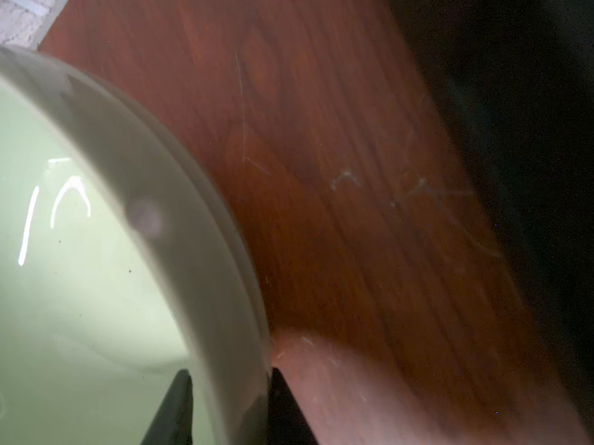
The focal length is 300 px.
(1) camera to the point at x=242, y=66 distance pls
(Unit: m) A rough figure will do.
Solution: Approximately 0.11m
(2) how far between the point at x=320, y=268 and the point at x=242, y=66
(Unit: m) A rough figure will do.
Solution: Approximately 0.08m
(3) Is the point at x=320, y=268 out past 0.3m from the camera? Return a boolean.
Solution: False
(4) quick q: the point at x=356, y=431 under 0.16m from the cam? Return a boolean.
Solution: True
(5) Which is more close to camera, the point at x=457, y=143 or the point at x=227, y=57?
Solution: The point at x=457, y=143
